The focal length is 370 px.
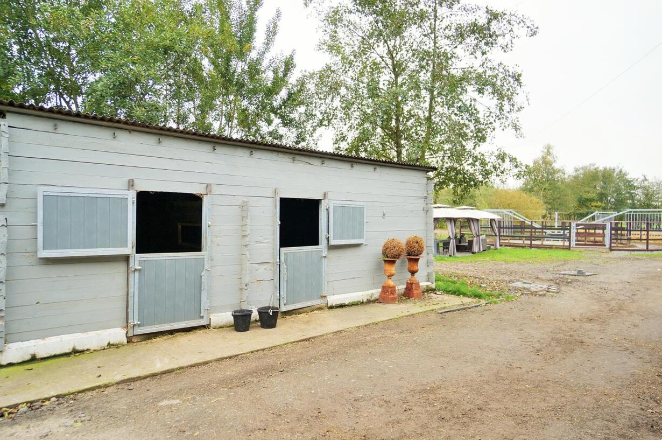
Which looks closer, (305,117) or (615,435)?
(615,435)

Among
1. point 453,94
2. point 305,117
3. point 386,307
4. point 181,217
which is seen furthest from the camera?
point 305,117

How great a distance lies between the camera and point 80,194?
4.32m

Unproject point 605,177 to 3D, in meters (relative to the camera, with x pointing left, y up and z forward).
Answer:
(-31.22, 4.75, 41.84)

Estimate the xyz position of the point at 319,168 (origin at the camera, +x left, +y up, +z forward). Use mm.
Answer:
(201, 936, 6758)

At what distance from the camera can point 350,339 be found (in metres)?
5.25

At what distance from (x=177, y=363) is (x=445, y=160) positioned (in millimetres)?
11369

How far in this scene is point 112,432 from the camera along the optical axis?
2.74m

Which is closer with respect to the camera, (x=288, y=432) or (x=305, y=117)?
(x=288, y=432)

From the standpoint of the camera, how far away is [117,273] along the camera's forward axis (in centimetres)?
463

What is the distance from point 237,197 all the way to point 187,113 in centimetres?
1033

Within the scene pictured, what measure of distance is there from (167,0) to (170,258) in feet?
46.3

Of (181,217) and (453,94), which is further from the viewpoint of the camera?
(453,94)

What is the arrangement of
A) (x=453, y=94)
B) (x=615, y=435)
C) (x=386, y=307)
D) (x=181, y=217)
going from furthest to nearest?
(x=453, y=94)
(x=181, y=217)
(x=386, y=307)
(x=615, y=435)

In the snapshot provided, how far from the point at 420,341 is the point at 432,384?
4.89ft

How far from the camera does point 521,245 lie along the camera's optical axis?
21.5m

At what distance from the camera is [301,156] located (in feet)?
21.3

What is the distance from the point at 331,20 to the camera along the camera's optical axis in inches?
547

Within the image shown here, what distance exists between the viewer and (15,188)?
4002 millimetres

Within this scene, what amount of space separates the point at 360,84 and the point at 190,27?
626cm

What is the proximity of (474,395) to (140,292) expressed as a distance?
4115 mm

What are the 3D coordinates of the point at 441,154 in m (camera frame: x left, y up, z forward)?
(-3.91, 2.32, 13.03)

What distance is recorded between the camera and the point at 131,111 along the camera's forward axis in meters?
11.0
